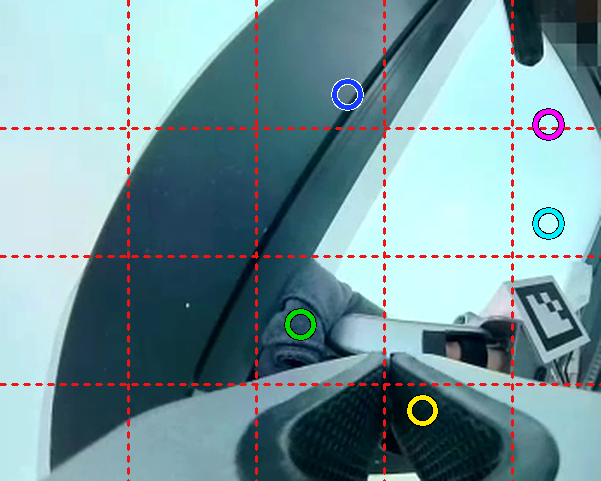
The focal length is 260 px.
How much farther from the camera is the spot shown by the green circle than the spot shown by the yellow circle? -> About 11.4 centimetres
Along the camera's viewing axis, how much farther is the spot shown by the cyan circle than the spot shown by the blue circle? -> About 28.7 centimetres
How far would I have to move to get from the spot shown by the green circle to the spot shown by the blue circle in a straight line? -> About 15.1 centimetres
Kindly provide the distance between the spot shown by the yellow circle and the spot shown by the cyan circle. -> About 66.1 centimetres
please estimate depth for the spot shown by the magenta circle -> About 37.1 centimetres
